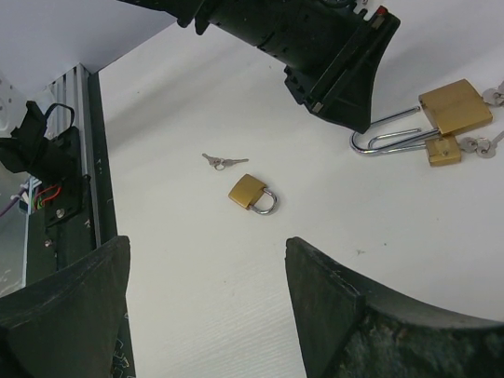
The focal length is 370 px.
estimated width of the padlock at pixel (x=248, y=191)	3cm.
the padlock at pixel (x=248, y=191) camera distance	43cm.
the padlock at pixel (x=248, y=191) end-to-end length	6cm.
